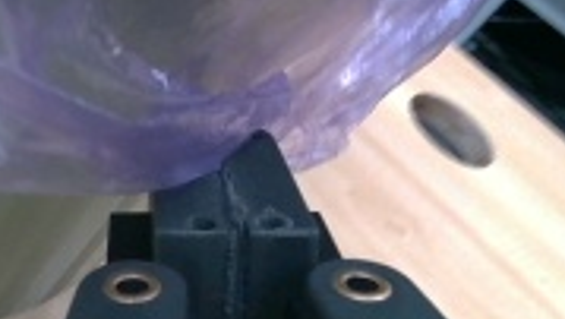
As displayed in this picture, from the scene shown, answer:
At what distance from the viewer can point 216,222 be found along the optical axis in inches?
3.27

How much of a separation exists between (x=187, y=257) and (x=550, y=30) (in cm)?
215.2

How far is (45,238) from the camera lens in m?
0.141

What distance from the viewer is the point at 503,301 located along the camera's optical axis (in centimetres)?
30.0

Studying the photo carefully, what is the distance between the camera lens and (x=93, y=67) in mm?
83

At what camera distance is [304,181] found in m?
0.282

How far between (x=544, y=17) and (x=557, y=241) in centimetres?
169.6

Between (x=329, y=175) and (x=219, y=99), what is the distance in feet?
0.624

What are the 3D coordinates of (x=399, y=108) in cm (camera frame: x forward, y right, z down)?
(36.0, 5.6, -2.6)

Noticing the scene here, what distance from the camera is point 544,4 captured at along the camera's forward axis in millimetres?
1880

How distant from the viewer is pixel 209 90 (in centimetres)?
10.4

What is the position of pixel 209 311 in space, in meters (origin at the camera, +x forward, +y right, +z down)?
(0.081, -0.009, 0.018)

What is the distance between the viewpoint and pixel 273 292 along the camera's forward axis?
0.268ft

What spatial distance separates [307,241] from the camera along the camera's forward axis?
0.267 ft

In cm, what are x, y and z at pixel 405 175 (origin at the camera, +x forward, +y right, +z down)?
(32.3, 5.2, 0.6)

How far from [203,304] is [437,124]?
0.992 feet
